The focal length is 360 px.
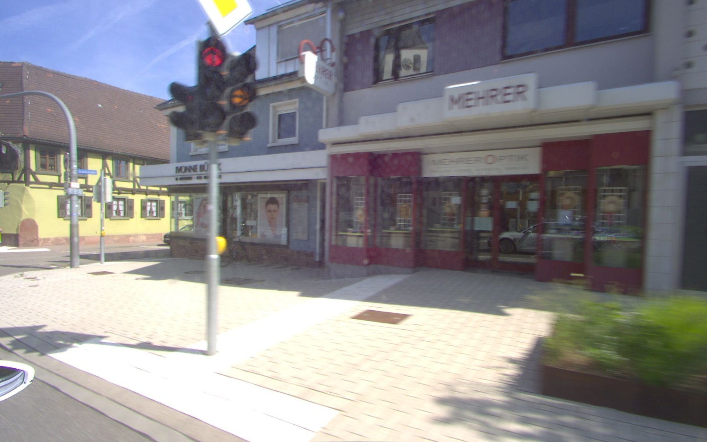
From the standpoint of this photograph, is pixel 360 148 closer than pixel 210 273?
Yes

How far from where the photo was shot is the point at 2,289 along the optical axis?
8.11 m

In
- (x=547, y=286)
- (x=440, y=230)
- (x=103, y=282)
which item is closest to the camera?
(x=547, y=286)

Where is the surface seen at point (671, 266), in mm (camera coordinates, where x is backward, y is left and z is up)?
(-5640, -4962, -585)

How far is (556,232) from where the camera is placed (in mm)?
6408

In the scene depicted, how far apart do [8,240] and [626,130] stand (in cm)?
3089

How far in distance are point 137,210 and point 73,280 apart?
21.6 m

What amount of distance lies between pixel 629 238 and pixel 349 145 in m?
5.70

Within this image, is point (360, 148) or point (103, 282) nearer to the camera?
point (360, 148)

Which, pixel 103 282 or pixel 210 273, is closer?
pixel 103 282

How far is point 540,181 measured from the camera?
13.4m

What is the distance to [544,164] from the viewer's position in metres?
6.83

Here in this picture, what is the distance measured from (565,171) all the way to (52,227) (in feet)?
95.4

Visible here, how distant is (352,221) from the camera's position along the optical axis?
976 cm

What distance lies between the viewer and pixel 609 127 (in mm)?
5903

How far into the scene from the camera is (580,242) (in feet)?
20.9

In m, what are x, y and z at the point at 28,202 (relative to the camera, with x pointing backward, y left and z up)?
(-22.57, 20.29, 1.51)

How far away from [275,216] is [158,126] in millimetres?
9697

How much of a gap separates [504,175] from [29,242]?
28003mm

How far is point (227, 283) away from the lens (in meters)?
9.02

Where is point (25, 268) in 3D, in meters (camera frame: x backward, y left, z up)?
(-12.69, 11.51, -1.38)

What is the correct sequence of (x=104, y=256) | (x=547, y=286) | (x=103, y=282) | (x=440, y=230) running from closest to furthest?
(x=547, y=286) → (x=440, y=230) → (x=103, y=282) → (x=104, y=256)

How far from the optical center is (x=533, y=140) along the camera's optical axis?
21.6 ft
